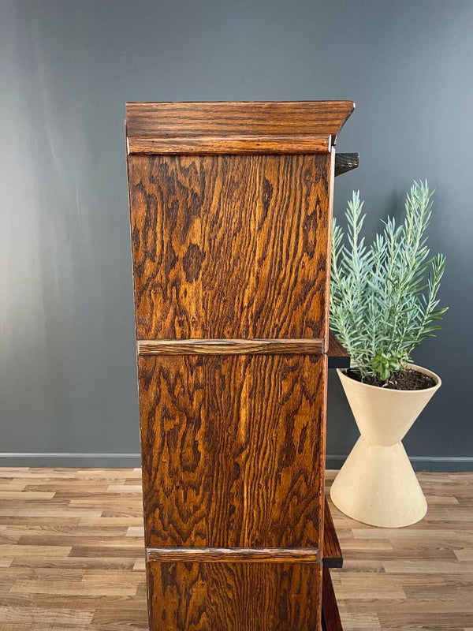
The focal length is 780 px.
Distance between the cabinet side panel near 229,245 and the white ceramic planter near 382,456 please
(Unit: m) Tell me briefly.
Estimated: 1.07 meters.
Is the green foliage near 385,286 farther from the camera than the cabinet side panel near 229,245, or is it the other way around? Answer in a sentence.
That would be the green foliage.
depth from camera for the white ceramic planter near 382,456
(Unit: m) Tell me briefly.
2.20 meters.
